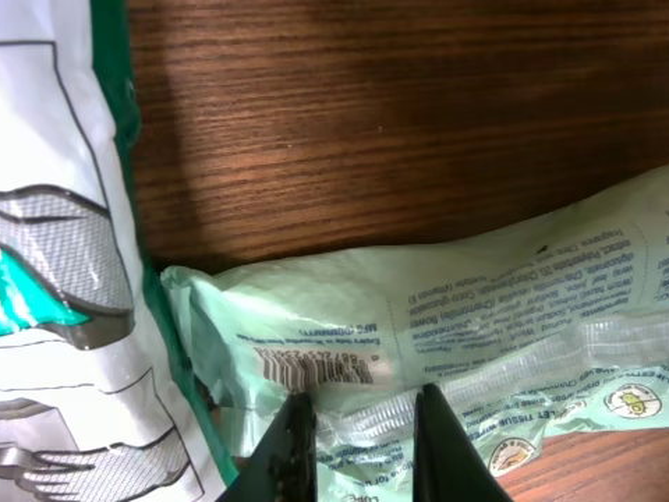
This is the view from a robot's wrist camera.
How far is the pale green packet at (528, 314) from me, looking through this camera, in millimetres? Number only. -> 90
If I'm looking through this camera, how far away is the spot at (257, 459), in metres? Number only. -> 0.062
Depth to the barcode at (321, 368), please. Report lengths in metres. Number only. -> 0.091
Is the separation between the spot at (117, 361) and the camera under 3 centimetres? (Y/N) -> N
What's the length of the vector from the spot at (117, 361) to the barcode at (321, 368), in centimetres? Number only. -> 3.7
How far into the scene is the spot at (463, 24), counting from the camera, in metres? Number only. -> 0.077
